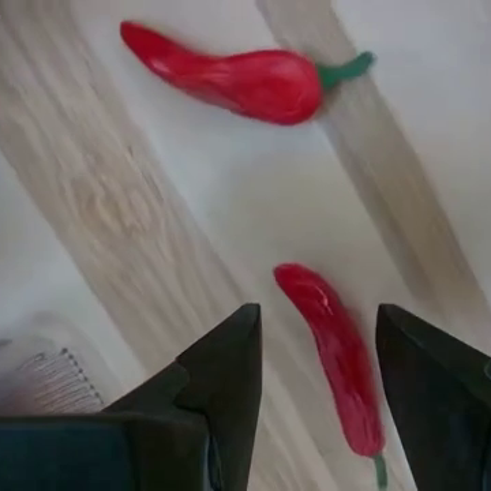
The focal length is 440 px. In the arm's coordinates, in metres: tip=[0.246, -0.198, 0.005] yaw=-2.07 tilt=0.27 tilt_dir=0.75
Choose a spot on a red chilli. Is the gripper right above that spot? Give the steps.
Red chilli: pixel (311, 293)
Going straight down, the gripper lands at: (324, 313)
Gap right in the picture: about -0.003 m
Gap up in the picture: about 0.005 m
Picture right, in the arm's axes = (cos(yaw), sin(yaw)) = (cos(-2.07), sin(-2.07)) = (-0.479, -0.878)
Picture up, in the arm's axes = (-sin(yaw), cos(yaw)) = (0.878, -0.479)
Move = gap right * picture right + gap up * picture up = -0.003 * (-0.479, -0.878) + 0.005 * (0.878, -0.479) = (0.006, 0.000) m
Target = tip + move = (0.246, -0.198) + (0.006, 0.000) = (0.252, -0.198) m
Distance to move = sqrt(0.006^2 + 0.000^2) = 0.006 m
Lined up (within 0.02 m)? 0.006 < 0.02, so yes
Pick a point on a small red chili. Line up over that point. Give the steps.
Small red chili: pixel (266, 83)
Going straight down, the gripper lands at: (324, 313)
Gap right in the picture: about -0.013 m
Gap up in the picture: about 0.057 m
Picture right, in the arm's axes = (cos(yaw), sin(yaw)) = (cos(-2.07), sin(-2.07)) = (-0.479, -0.878)
Picture up, in the arm's axes = (-sin(yaw), cos(yaw)) = (0.878, -0.479)
Move = gap right * picture right + gap up * picture up = -0.013 * (-0.479, -0.878) + 0.057 * (0.878, -0.479) = (0.056, -0.016) m
Target = tip + move = (0.246, -0.198) + (0.056, -0.016) = (0.302, -0.214) m
Distance to move = sqrt(0.056^2 + (-0.016)^2) = 0.058 m
Lined up to begin with (within 0.02 m)? 0.058 >= 0.02, so no
